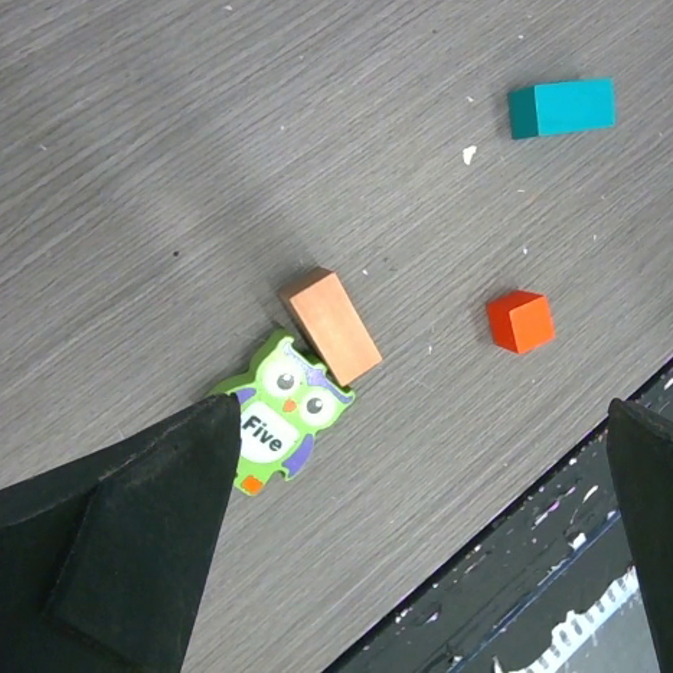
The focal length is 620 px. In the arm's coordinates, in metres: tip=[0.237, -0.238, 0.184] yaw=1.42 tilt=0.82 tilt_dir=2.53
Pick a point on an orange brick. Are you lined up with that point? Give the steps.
Orange brick: pixel (330, 324)
Going straight down, the gripper lands at: (276, 318)
Offset right in the picture ≈ 0.020 m
Offset up in the picture ≈ -0.002 m
Picture right, in the arm's axes = (cos(yaw), sin(yaw)) = (cos(1.42), sin(1.42)) = (0.150, 0.989)
Picture up, in the arm's axes = (-sin(yaw), cos(yaw)) = (-0.989, 0.150)
Move = offset right · picture right + offset up · picture up = 0.020 · (0.150, 0.989) + (-0.002) · (-0.989, 0.150) = (0.005, 0.019) m
Goal = tip + move = (0.237, -0.238) + (0.005, 0.019) = (0.242, -0.219) m
Distance to move = √(0.005² + 0.019²) = 0.01965 m
Lined up (within 0.02 m)? 0.01965 < 0.02, so yes
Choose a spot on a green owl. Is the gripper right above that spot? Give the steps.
Green owl: pixel (280, 411)
Going straight down, the gripper lands at: (276, 318)
Offset right in the picture ≈ -0.004 m
Offset up in the picture ≈ -0.042 m
Picture right, in the arm's axes = (cos(yaw), sin(yaw)) = (cos(1.42), sin(1.42)) = (0.150, 0.989)
Picture up, in the arm's axes = (-sin(yaw), cos(yaw)) = (-0.989, 0.150)
Move = offset right · picture right + offset up · picture up = -0.004 · (0.150, 0.989) + (-0.042) · (-0.989, 0.150) = (0.041, -0.010) m
Goal = tip + move = (0.237, -0.238) + (0.041, -0.010) = (0.278, -0.248) m
Distance to move = √(0.041² + (-0.010)²) = 0.042 m
Lined up (within 0.02 m)? 0.042 ≥ 0.02, so no
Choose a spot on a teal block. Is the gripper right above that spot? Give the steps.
Teal block: pixel (561, 107)
Going straight down, the gripper lands at: (276, 318)
Offset right in the picture ≈ 0.141 m
Offset up in the picture ≈ 0.103 m
Picture right, in the arm's axes = (cos(yaw), sin(yaw)) = (cos(1.42), sin(1.42)) = (0.150, 0.989)
Picture up, in the arm's axes = (-sin(yaw), cos(yaw)) = (-0.989, 0.150)
Move = offset right · picture right + offset up · picture up = 0.141 · (0.150, 0.989) + 0.103 · (-0.989, 0.150) = (-0.081, 0.155) m
Goal = tip + move = (0.237, -0.238) + (-0.081, 0.155) = (0.156, -0.083) m
Distance to move = √((-0.081)² + 0.155²) = 0.175 m
Lined up (within 0.02 m)? 0.175 ≥ 0.02, so no
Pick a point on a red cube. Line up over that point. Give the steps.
Red cube: pixel (519, 322)
Going straight down, the gripper lands at: (276, 318)
Offset right in the picture ≈ 0.122 m
Offset up in the picture ≈ -0.007 m
Picture right, in the arm's axes = (cos(yaw), sin(yaw)) = (cos(1.42), sin(1.42)) = (0.150, 0.989)
Picture up, in the arm's axes = (-sin(yaw), cos(yaw)) = (-0.989, 0.150)
Move = offset right · picture right + offset up · picture up = 0.122 · (0.150, 0.989) + (-0.007) · (-0.989, 0.150) = (0.025, 0.120) m
Goal = tip + move = (0.237, -0.238) + (0.025, 0.120) = (0.262, -0.118) m
Distance to move = √(0.025² + 0.120²) = 0.123 m
Lined up already (within 0.02 m)? 0.123 ≥ 0.02, so no
